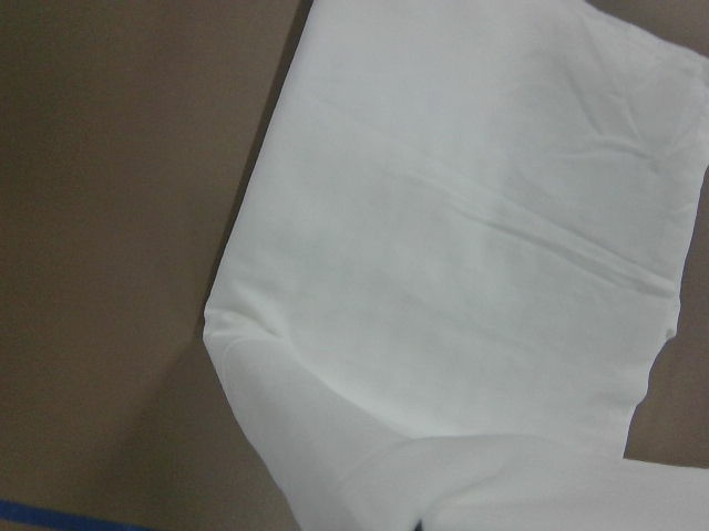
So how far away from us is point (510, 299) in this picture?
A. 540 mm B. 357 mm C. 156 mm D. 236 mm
B
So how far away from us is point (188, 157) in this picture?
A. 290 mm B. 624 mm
A
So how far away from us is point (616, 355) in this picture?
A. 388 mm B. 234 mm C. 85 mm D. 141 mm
A
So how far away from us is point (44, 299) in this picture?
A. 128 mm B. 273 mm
B
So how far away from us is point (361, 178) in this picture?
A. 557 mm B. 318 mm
B
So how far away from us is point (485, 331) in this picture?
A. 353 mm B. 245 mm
A
